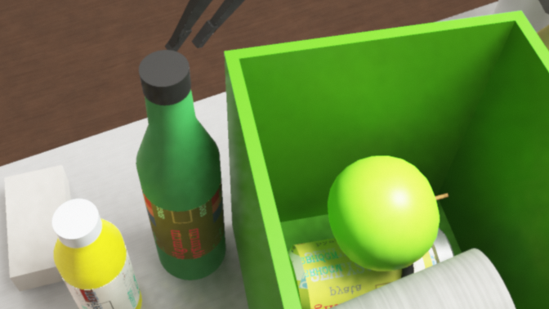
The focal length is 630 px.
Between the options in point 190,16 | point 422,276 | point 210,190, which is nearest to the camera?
point 422,276

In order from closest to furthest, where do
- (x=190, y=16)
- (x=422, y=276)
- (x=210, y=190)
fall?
(x=422, y=276) < (x=210, y=190) < (x=190, y=16)

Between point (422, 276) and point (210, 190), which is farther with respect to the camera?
point (210, 190)

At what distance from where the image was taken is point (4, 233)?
561 mm

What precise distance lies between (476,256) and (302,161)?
16.2 centimetres

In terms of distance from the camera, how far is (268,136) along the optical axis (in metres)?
0.465

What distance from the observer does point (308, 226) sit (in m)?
0.573

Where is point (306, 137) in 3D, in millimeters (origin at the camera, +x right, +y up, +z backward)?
(24, 13, -477)

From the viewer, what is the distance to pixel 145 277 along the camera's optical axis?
0.541 metres

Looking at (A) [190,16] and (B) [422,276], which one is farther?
(A) [190,16]

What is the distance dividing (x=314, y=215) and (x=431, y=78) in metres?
0.183

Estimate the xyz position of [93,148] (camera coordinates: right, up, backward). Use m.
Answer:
(-0.179, 0.006, -0.619)

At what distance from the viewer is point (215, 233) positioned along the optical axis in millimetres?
499

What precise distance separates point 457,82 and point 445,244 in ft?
0.411

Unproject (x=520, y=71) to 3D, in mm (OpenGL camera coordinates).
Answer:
(162, 55, -424)

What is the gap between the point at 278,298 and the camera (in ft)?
1.037

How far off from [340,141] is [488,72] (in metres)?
0.118

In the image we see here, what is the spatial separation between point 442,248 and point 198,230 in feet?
0.615

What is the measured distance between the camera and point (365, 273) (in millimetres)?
478

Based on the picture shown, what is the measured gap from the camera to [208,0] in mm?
534

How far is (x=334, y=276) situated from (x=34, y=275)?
0.809ft

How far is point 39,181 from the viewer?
0.562 meters
